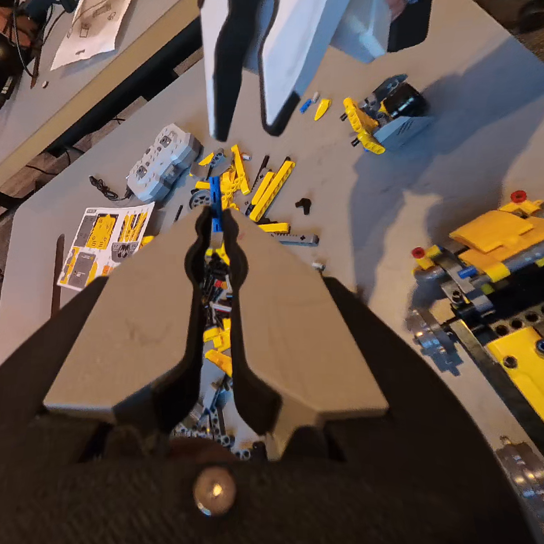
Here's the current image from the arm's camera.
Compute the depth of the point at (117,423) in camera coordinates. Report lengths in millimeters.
Its depth is about 62 mm.

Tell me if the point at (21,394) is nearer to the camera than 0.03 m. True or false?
False.

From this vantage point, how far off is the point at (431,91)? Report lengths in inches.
Maybe 12.6 in.

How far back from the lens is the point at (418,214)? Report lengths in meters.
Depth: 0.294 m.

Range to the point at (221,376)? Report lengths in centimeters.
Estimated at 31.5 cm.

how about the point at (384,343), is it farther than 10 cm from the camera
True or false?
False.

